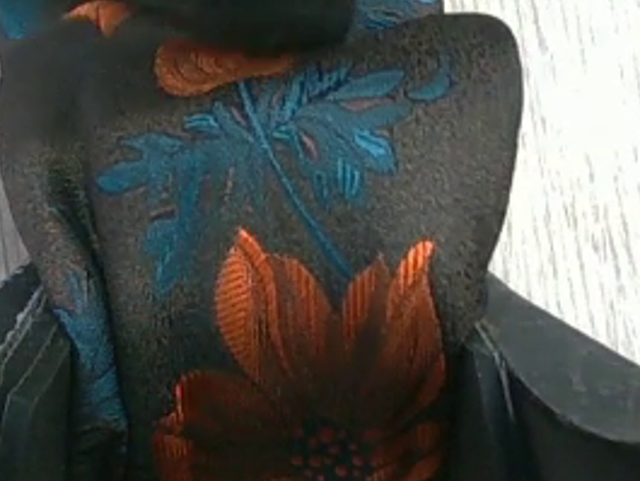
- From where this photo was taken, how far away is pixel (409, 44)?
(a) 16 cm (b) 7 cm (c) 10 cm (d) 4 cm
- (c)
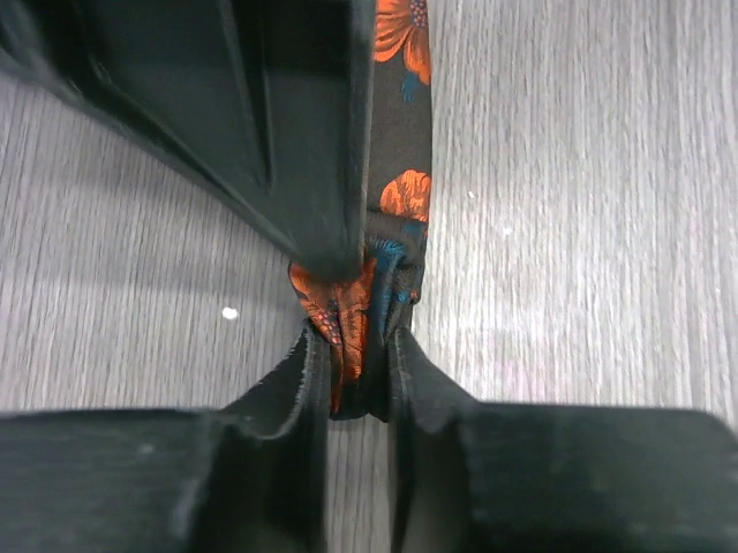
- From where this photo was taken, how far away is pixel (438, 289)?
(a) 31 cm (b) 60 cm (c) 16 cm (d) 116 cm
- (c)
